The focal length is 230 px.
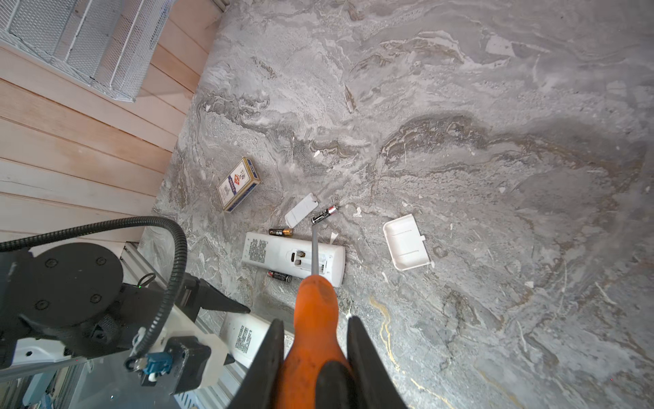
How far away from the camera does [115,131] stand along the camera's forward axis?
1.942 feet

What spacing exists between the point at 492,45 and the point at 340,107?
197 mm

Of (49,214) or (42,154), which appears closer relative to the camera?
(42,154)

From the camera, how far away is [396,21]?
347 millimetres

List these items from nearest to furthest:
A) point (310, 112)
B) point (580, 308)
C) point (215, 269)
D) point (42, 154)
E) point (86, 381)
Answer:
point (580, 308) < point (310, 112) < point (215, 269) < point (42, 154) < point (86, 381)

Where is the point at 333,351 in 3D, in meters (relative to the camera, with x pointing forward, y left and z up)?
(0.079, -0.007, -0.049)

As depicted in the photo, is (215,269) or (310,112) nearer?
(310,112)

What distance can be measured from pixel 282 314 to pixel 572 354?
0.988 ft

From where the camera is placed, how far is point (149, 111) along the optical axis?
25.10 inches

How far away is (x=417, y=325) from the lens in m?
0.25

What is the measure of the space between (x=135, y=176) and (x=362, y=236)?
0.68 m

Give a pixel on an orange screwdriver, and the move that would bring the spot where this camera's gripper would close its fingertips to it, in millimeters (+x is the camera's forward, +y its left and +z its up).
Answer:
(315, 311), offset (-2, -2, 9)

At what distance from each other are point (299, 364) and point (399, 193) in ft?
0.82

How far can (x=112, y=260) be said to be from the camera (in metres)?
0.19

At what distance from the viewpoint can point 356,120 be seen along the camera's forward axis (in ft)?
1.13

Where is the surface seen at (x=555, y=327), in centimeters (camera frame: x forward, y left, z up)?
(19.4, -20.7, -10.0)

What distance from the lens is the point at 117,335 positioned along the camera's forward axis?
22.4 cm

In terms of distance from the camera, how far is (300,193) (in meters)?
0.37
